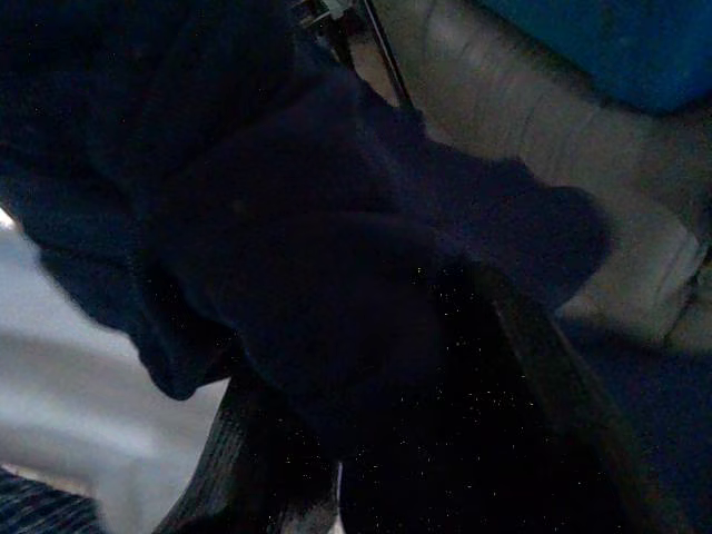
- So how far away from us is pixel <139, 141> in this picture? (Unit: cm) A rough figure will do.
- 6 centimetres
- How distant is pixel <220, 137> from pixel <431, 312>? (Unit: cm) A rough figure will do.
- 4 centimetres
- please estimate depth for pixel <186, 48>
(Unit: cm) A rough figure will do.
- 7 centimetres
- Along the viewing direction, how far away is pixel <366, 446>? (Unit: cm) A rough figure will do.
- 7 centimetres
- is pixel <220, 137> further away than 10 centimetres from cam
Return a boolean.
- false
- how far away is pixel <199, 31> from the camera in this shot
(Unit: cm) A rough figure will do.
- 6 centimetres
